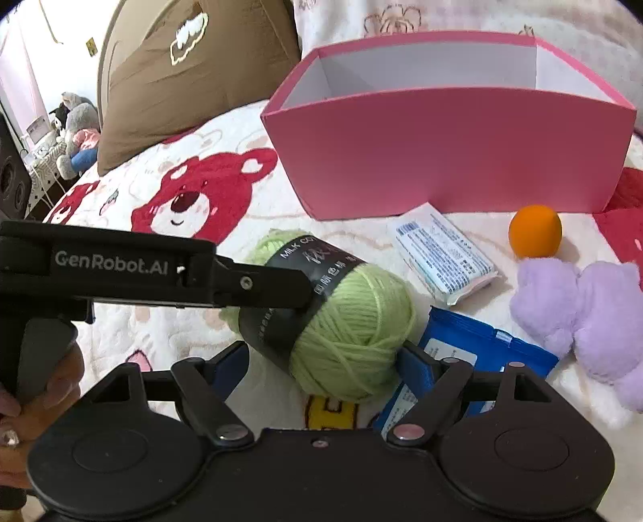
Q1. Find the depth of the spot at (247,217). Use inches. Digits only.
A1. 11.5

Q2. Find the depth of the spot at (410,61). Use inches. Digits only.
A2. 10.6

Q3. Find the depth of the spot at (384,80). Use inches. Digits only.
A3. 11.7

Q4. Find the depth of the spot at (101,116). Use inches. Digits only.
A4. 32.9

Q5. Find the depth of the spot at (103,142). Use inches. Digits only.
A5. 23.1

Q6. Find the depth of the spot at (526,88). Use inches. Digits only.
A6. 4.6

